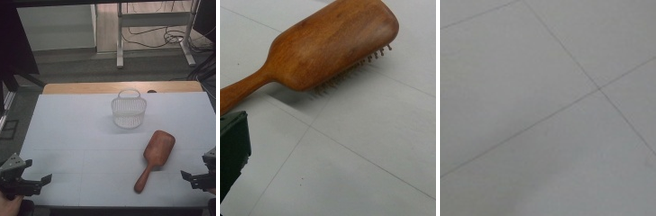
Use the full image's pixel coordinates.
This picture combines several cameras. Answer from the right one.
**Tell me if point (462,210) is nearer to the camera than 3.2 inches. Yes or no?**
no

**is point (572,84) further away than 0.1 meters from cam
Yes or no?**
yes

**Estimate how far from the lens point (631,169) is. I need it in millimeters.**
211

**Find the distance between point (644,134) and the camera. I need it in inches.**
8.9

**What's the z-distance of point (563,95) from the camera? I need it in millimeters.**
226

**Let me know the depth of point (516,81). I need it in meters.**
0.222

